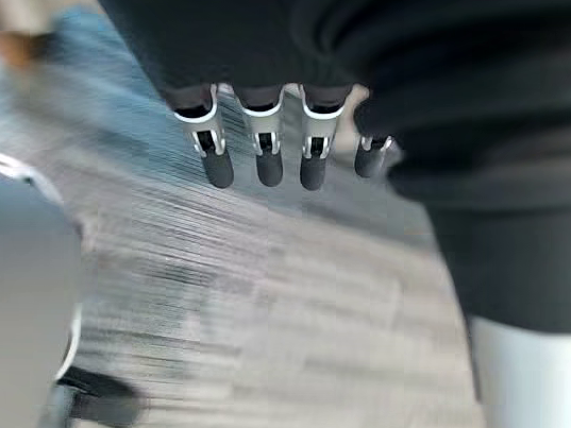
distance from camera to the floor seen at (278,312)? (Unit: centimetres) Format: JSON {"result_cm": 62.3}
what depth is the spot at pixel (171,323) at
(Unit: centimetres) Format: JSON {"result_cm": 54.6}
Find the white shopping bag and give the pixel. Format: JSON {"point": null}
